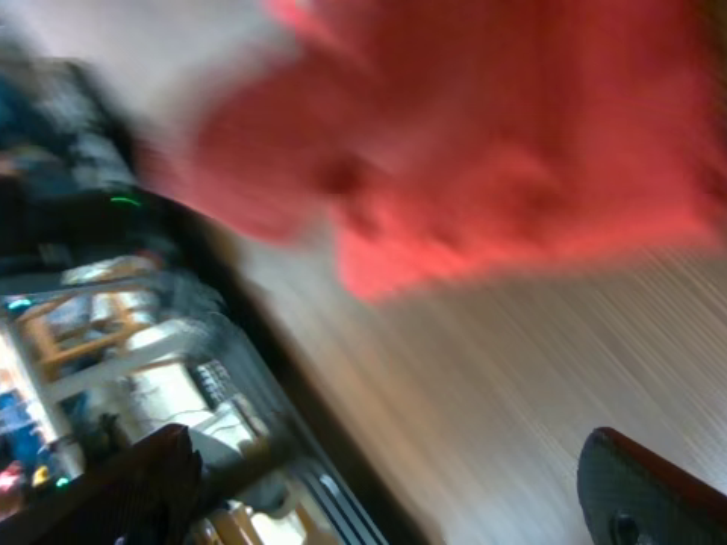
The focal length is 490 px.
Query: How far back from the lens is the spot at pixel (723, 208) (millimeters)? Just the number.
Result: 152
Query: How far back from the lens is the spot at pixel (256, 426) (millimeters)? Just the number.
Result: 399
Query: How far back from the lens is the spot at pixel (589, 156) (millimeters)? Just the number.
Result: 158
